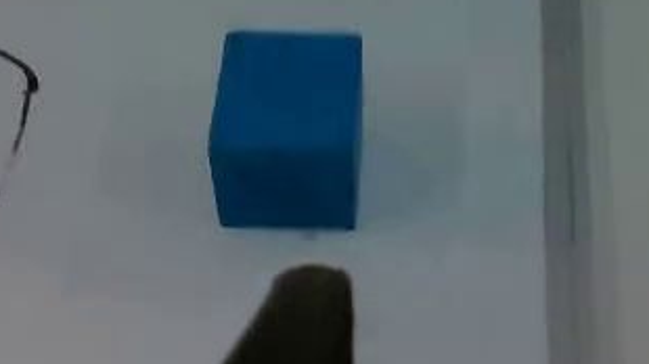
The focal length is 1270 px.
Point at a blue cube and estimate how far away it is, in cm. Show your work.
Location: (289, 126)
Edges: (285, 32), (285, 229)
Apparent size = 229 - 32 = 197 px
Physical size ≈ 7.0 cm
Distance from the camera = focal length * physical size / apparent size = 1270 * 7.0 / 197 = 45.1 cm
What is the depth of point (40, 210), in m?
0.463
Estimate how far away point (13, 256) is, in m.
0.451
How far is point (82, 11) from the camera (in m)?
0.528
